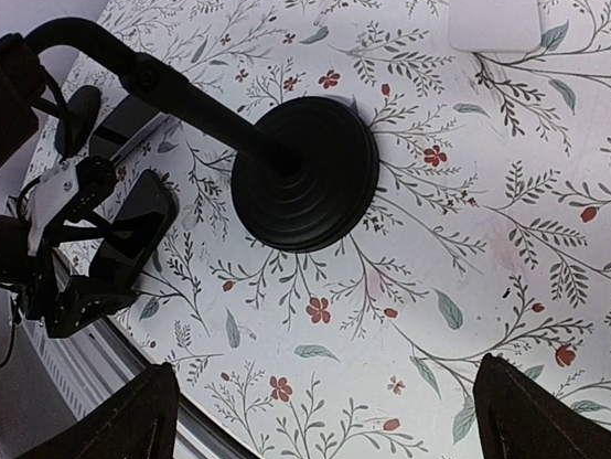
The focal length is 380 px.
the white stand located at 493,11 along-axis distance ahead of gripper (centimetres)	20
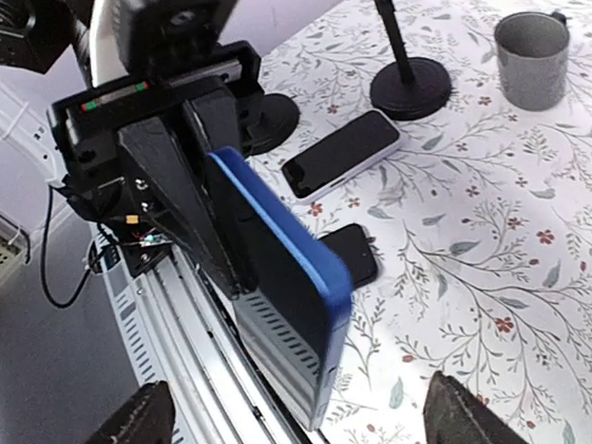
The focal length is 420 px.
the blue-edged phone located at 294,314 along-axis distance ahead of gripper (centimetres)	3
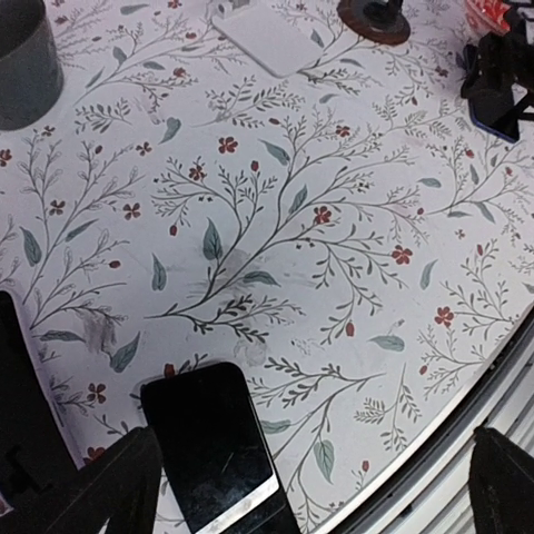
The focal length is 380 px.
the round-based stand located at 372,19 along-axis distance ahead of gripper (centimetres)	40
